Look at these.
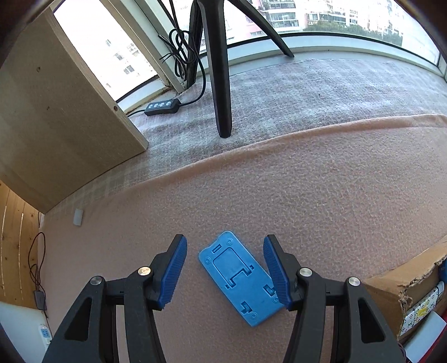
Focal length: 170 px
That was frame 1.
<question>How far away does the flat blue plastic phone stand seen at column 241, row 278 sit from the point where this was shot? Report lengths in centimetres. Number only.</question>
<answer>11.9</answer>
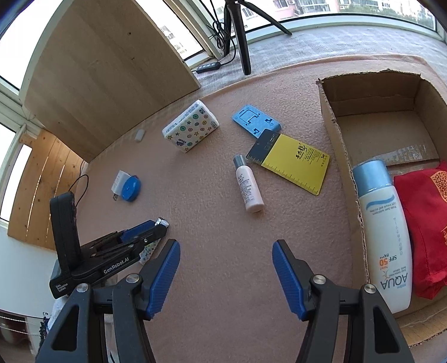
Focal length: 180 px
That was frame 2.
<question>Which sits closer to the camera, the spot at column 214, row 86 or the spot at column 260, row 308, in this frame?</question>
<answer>spot at column 260, row 308</answer>
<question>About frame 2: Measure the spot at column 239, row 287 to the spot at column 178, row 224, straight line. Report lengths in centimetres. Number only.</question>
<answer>12.2</answer>
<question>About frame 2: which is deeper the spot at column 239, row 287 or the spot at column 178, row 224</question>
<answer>spot at column 178, row 224</answer>
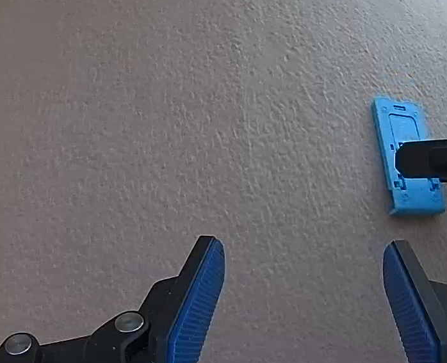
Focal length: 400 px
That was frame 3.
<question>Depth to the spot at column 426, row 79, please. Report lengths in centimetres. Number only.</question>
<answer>24.9</answer>
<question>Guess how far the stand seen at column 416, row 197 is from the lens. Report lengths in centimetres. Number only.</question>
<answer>20.2</answer>
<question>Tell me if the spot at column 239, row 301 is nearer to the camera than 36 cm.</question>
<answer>yes</answer>
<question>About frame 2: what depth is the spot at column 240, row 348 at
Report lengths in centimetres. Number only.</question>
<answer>14.0</answer>
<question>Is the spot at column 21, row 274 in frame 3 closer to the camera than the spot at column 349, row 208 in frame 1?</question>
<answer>no</answer>
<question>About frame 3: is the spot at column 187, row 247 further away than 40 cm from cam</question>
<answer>no</answer>
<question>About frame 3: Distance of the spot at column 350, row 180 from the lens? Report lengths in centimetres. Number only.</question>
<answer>20.9</answer>
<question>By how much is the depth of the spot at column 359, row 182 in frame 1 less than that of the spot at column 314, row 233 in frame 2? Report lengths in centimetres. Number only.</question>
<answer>4.7</answer>
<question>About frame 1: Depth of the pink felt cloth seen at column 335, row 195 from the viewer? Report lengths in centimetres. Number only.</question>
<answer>12.1</answer>
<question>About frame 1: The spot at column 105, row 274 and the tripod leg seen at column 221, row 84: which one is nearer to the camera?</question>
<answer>tripod leg seen at column 221, row 84</answer>
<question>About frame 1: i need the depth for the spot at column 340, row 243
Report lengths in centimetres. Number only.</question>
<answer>10.8</answer>
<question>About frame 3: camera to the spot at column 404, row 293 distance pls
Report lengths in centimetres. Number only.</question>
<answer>8.8</answer>
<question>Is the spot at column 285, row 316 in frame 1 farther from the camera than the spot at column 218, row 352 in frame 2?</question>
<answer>no</answer>
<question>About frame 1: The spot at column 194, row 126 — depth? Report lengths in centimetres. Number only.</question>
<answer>19.9</answer>
